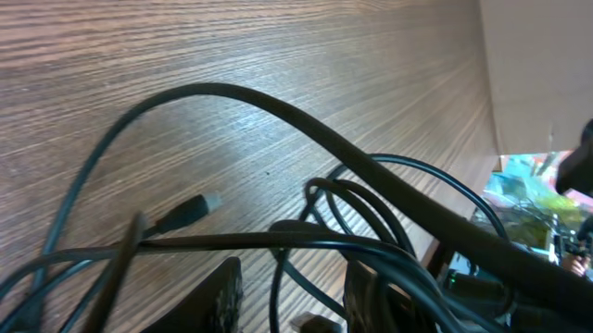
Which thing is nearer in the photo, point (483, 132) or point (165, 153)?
point (165, 153)

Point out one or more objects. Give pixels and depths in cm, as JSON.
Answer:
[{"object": "small plug", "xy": [190, 215], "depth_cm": 17.5}]

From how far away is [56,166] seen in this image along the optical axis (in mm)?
132

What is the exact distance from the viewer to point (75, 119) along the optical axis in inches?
5.41

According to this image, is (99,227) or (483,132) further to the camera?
(483,132)

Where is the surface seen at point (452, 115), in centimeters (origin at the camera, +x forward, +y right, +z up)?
(51.7, 26.9, 9.1)

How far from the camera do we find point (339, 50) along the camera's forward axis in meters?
0.285

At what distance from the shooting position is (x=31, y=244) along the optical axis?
0.412 feet

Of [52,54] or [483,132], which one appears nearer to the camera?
[52,54]

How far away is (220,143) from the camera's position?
192 mm

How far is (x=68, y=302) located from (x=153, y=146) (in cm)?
8.1

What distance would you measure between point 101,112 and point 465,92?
616 mm

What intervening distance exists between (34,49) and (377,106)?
290mm

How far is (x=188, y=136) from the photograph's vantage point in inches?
6.94

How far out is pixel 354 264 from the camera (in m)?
0.087

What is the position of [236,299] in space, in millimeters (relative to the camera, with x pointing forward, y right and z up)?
(88, -18, -39)

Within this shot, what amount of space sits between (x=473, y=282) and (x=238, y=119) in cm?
36.4

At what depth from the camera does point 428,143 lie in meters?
0.437
